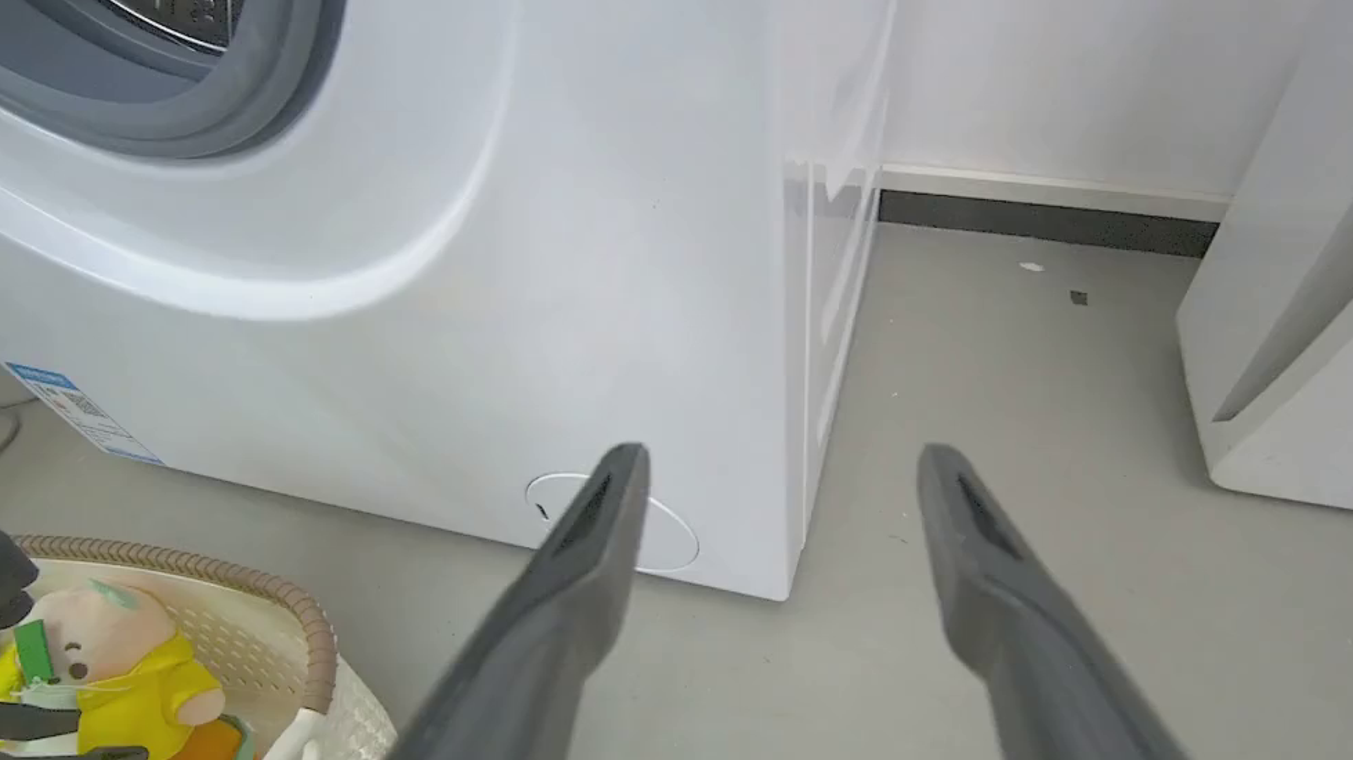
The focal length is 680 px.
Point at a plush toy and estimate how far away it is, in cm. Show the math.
Position in the image: (100, 657)
Opposite edges: (22, 625), (177, 754)
Size in pixels = √((177 - 22)² + (754 - 625)²) = 202 px
True size ≈ 10.0 cm
Distance = focal length × true size / size in pixels = 680 × 10.0 / 202 = 33.7 cm
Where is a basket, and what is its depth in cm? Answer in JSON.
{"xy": [248, 615], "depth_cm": 36.4}
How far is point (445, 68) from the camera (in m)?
0.240
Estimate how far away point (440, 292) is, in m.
0.299
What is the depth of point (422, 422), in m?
0.389
